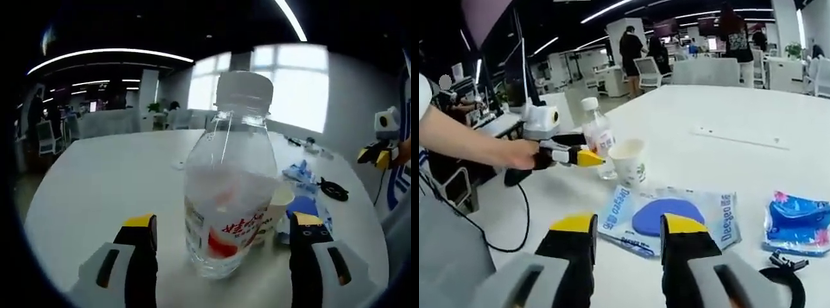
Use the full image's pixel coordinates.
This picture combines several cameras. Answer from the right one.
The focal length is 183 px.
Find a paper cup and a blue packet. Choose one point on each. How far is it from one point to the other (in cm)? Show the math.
Paper cup: at (628, 161), depth ≈ 30.9 cm
Blue packet: at (650, 217), depth ≈ 26.4 cm
Difference across the image ≈ 9.1 cm
Depth difference = 30.9 − 26.4 = 4.5 cm
Straight-line distance = √(difference across the image² + depth difference²) = √(9.1² + 4.5²) = 10.2 cm
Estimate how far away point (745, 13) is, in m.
3.74
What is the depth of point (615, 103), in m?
4.04
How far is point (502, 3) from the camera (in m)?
0.35
